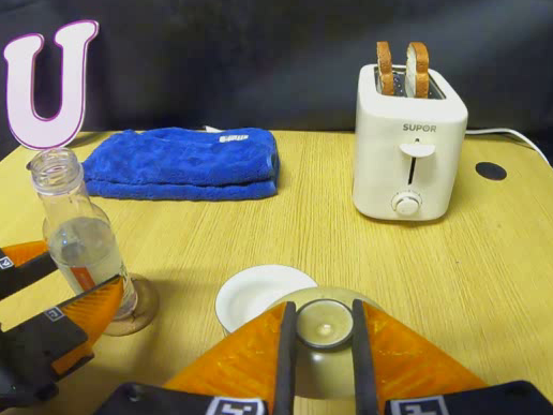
| depth of the white toaster | 0.32 m |
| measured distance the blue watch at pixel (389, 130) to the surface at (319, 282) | No blue watch in this image |
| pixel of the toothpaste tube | Toothpaste tube not visible |
| the wooden table at pixel (528, 292) distance from lens | 0.28 m |
